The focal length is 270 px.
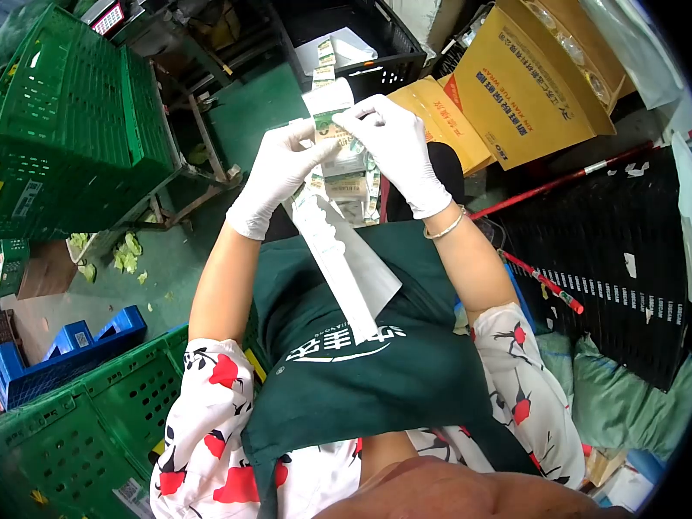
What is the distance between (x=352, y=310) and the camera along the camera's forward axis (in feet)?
0.835

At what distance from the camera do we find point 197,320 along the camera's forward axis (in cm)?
30.9

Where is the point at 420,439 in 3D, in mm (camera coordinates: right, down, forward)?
(67, 149, 179)

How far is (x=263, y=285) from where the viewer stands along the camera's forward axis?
22.06 inches

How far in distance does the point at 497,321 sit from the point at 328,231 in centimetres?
24.5

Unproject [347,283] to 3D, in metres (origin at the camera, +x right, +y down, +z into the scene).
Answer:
(0.002, 0.023, 0.262)

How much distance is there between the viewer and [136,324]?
112.4 centimetres

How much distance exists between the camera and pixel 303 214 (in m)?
0.287

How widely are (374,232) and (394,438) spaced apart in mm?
380

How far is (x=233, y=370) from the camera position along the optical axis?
26.9 centimetres

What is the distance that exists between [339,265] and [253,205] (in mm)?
113

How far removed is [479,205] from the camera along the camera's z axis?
3.443 ft

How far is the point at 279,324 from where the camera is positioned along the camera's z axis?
20.27 inches

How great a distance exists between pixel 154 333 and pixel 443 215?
158.2cm

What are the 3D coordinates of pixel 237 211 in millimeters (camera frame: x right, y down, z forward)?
(-122, -54, 279)

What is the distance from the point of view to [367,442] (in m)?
0.198

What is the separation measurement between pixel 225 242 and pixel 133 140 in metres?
0.524
